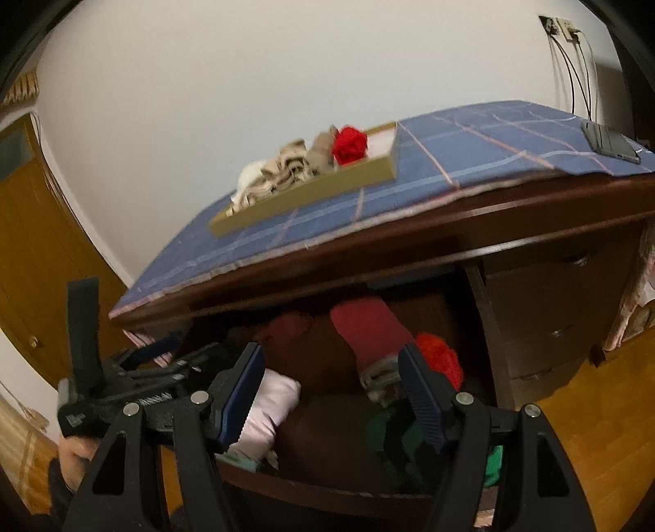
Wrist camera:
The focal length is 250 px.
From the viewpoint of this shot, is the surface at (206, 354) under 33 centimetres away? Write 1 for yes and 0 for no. 1
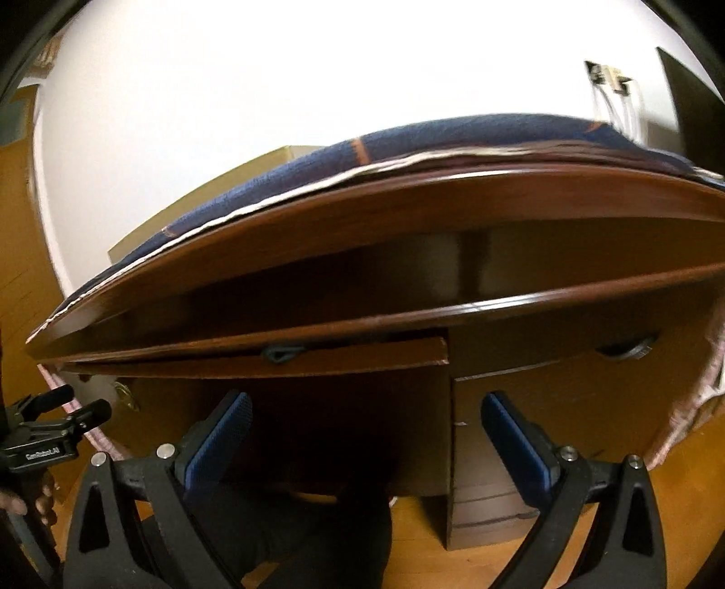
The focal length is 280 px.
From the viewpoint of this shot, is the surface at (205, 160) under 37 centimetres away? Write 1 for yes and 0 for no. 0
